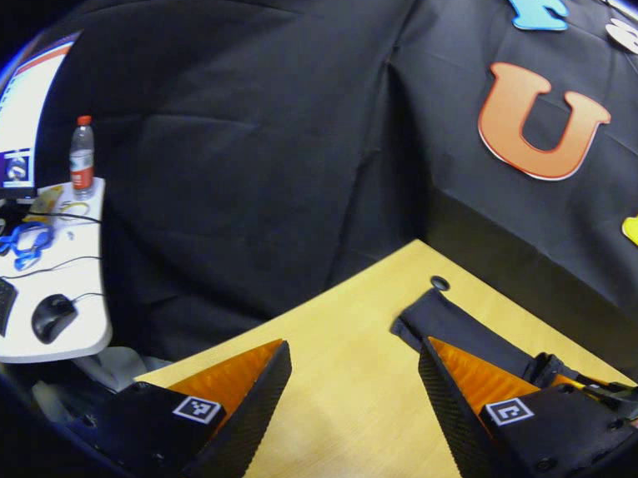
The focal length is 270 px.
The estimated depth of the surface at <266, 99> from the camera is fifty-seven centimetres.
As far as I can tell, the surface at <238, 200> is sixty-nine centimetres from the camera.
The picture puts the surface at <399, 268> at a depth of sixty-three centimetres.
